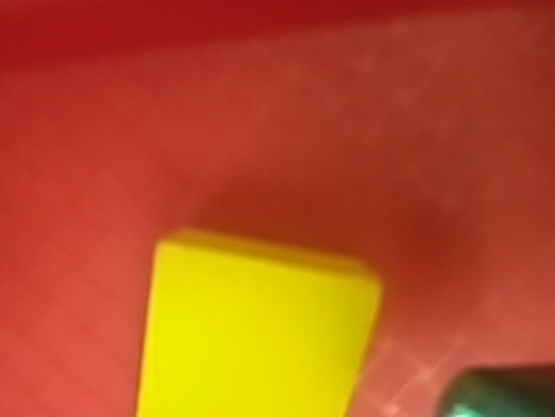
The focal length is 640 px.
### Depth reading at the point at (222,220)? Use a full sentence.
The image puts the point at (222,220) at a depth of 10.9 cm.

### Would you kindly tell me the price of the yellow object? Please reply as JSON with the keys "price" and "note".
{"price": null, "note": "The price of the yellow object can't be determined from the photo."}

### Depth reading at the yellow wedge at (243,406)? Use a full sentence.
The estimated depth of the yellow wedge at (243,406) from the camera is 9.3 cm.

### Next, the distance between the yellow wedge at (243,406) and the point at (468,59). Use a full sentence.
The distance separating the yellow wedge at (243,406) and the point at (468,59) is roughly 6.6 cm.

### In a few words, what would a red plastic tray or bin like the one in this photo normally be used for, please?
Holding or storing items

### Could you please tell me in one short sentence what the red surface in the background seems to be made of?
The red surface seems to be made of plastic.

